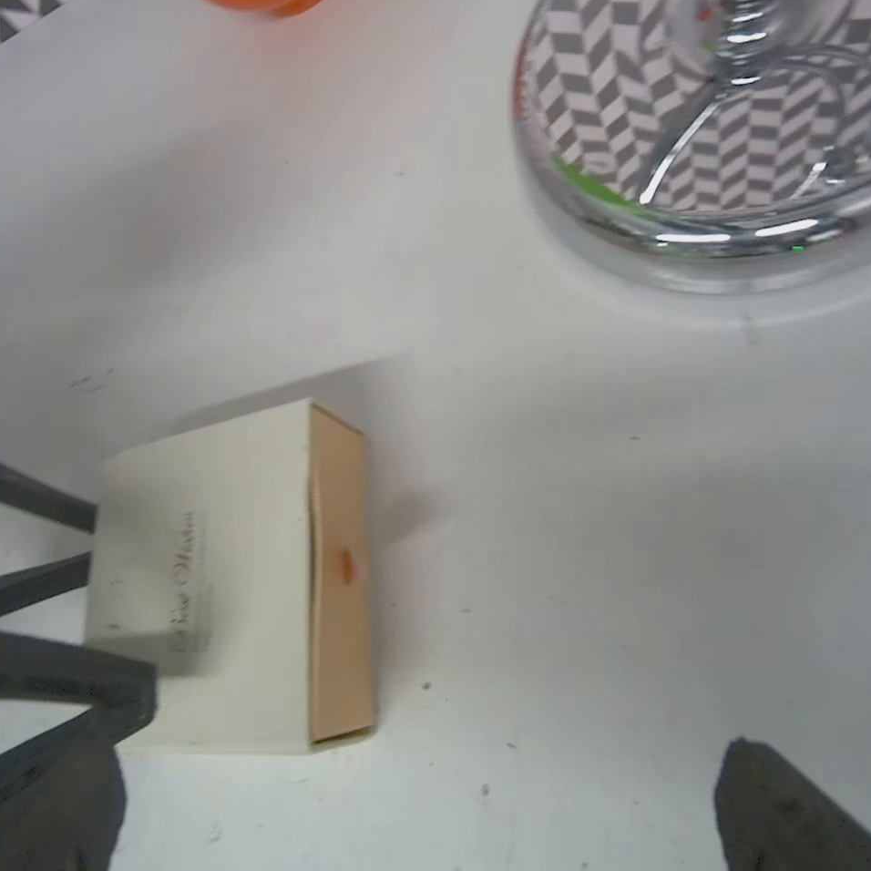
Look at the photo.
The box has a width of 3.6 inches.
In camera coordinates, the box has a depth of 6.9 inches.
